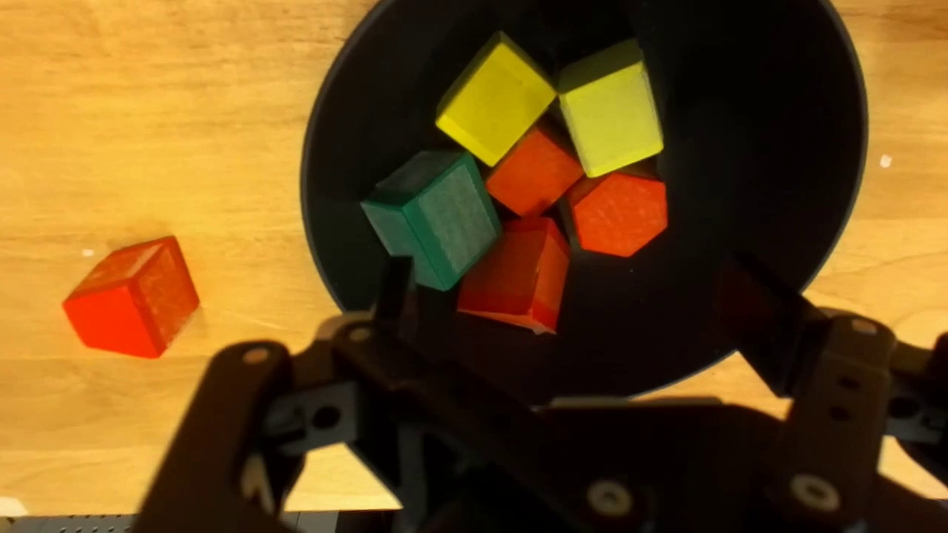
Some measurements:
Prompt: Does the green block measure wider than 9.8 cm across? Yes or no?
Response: No

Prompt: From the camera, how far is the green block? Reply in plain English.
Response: Looks like 19.8 cm.

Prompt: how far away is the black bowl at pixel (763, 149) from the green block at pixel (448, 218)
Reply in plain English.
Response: Roughly 11.4 cm.

